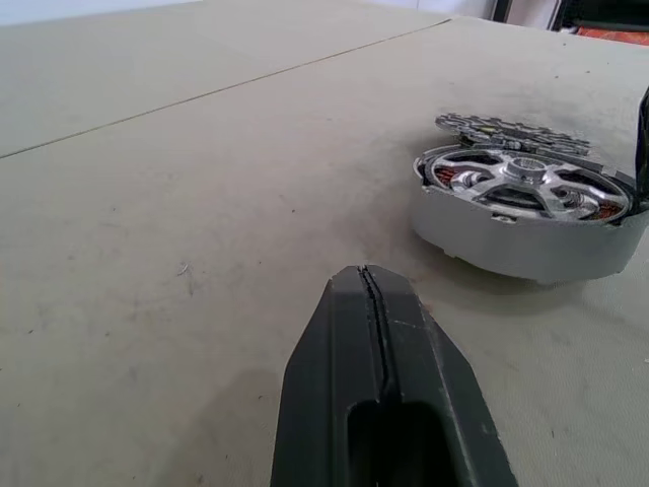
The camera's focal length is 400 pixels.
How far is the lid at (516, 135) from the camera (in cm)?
21.7
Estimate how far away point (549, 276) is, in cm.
13.6
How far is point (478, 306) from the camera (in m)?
0.134
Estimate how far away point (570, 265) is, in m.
0.135
